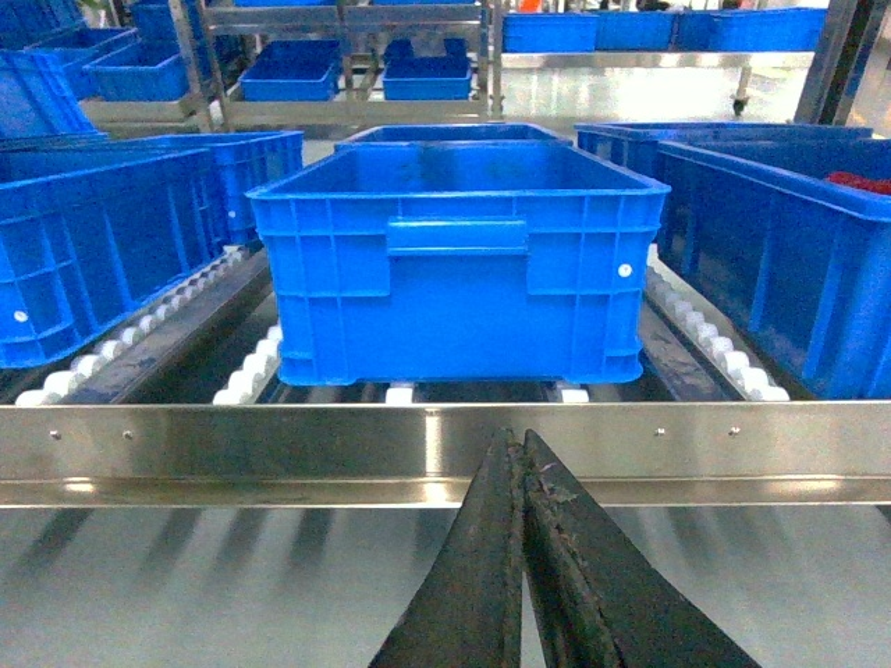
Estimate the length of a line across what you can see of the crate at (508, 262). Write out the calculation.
True size: about 28.8 cm
Edges: (272, 264), (645, 261)
Size in pixels = sqrt((645 - 272)^2 + (264 - 261)^2) = 373 px
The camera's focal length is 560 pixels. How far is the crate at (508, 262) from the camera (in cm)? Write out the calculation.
Distance from the camera = focal length * true size / size in pixels = 560 * 28.8 / 373 = 43.2 cm
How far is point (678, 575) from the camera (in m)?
0.756
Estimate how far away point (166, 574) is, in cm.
76.8
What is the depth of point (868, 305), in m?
0.408
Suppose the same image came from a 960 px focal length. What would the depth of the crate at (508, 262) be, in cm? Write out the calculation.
Distance from the camera = focal length * true size / size in pixels = 960 * 28.8 / 373 = 74.1 cm
